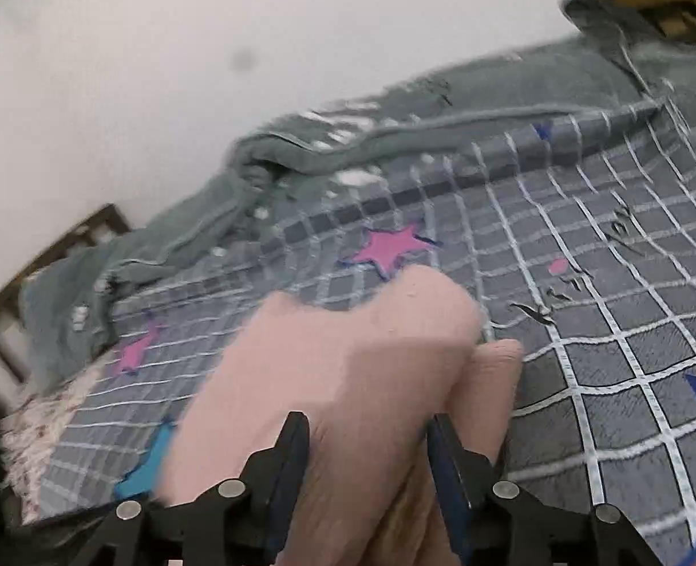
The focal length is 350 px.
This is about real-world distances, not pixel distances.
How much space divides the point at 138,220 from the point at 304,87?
80.4 cm

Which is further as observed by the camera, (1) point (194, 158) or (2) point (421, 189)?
(1) point (194, 158)

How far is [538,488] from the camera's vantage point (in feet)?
0.379

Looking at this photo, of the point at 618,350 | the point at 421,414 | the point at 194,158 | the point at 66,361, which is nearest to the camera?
the point at 421,414

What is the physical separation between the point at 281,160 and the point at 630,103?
51.2cm

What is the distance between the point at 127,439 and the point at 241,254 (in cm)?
31.8

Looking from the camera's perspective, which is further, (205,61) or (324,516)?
(205,61)

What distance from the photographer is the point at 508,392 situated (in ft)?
0.474

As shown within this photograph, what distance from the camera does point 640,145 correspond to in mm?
308

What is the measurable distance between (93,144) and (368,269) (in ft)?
4.091

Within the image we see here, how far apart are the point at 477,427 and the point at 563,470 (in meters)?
0.045

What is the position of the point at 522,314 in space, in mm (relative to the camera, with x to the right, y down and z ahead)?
(118, 19, 219)

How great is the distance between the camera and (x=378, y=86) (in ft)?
2.435

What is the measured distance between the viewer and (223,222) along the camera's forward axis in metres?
0.582

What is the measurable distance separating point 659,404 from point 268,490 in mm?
173

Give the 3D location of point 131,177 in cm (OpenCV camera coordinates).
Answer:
(-76.2, -39.8, 104.5)

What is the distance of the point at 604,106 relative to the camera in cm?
31.8

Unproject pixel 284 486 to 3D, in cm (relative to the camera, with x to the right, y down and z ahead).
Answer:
(-1.7, 5.3, 8.1)

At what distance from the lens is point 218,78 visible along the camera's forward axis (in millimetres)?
806

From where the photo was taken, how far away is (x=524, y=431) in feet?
0.467

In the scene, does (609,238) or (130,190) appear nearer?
(609,238)

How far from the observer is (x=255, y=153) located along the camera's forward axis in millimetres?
532

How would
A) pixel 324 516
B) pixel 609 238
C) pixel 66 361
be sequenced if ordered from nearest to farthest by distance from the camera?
pixel 324 516 → pixel 609 238 → pixel 66 361
